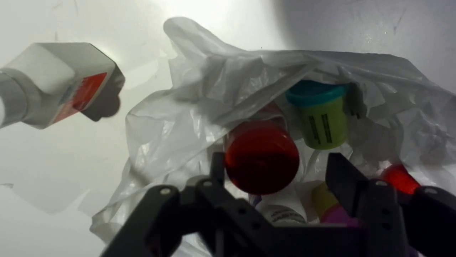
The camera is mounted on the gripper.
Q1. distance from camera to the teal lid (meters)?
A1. 0.200m.

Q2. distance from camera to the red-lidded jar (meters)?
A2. 0.146m.

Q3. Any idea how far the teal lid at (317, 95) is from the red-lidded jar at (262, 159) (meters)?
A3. 0.085m.

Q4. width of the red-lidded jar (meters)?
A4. 0.042m.

